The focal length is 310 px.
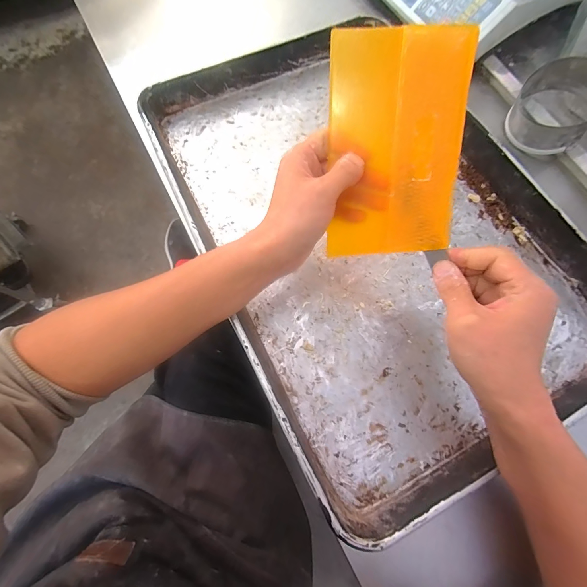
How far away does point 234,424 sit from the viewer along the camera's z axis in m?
0.420

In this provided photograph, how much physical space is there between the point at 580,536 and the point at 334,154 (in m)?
0.350

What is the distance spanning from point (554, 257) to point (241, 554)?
545mm

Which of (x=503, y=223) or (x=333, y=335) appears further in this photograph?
(x=503, y=223)

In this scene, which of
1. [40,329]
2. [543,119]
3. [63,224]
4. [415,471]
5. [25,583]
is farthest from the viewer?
[63,224]

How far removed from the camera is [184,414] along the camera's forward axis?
1.409 feet

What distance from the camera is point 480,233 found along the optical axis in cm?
40.7

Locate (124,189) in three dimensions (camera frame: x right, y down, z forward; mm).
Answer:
(-758, -467, 1375)

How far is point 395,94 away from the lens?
256 millimetres

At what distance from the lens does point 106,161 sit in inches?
55.65

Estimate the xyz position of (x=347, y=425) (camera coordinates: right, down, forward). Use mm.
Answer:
(57, 139, 322)

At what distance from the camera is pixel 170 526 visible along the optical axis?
37.9 centimetres

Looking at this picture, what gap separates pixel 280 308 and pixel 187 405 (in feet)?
0.660

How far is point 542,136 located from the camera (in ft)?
1.385

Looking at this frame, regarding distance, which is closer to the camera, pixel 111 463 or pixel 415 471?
pixel 415 471

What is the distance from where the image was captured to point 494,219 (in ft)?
1.355

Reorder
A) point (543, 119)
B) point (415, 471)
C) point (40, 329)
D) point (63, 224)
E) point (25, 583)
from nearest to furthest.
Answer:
point (40, 329)
point (415, 471)
point (25, 583)
point (543, 119)
point (63, 224)

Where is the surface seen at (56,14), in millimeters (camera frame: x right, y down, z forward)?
(-1311, -1545, 1696)

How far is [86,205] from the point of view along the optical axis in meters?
1.358

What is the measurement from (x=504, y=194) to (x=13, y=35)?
8.579ft

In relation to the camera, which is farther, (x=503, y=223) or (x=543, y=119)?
(x=543, y=119)

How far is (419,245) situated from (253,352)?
0.188 m

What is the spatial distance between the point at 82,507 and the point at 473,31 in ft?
2.130
